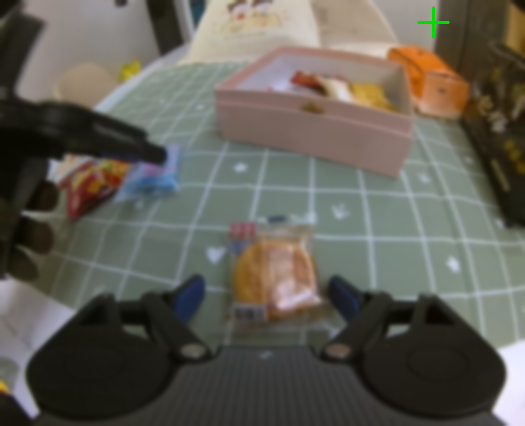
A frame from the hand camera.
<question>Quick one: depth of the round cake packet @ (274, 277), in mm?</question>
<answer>135</answer>
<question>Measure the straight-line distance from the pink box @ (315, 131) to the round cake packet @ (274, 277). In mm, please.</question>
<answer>142</answer>
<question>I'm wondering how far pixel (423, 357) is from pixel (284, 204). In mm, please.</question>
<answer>167</answer>
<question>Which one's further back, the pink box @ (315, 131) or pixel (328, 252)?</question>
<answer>pink box @ (315, 131)</answer>
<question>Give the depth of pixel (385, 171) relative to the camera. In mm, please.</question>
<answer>208</answer>
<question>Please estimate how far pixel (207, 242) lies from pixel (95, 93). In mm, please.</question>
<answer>1315</answer>
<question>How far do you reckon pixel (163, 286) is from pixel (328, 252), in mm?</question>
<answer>124</answer>
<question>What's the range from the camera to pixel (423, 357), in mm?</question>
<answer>46</answer>
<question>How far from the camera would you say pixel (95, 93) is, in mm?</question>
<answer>926</answer>
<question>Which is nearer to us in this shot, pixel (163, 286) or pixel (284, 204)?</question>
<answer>pixel (163, 286)</answer>
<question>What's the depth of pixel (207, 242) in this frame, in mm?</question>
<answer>187</answer>
